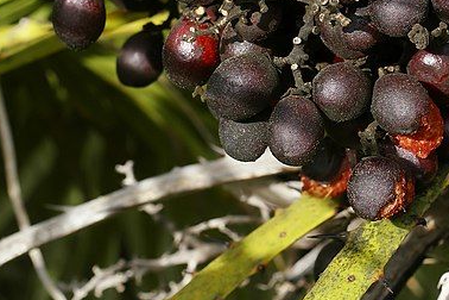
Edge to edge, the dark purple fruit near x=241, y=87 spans 0.6 in.
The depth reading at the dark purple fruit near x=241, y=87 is 13.4 in.
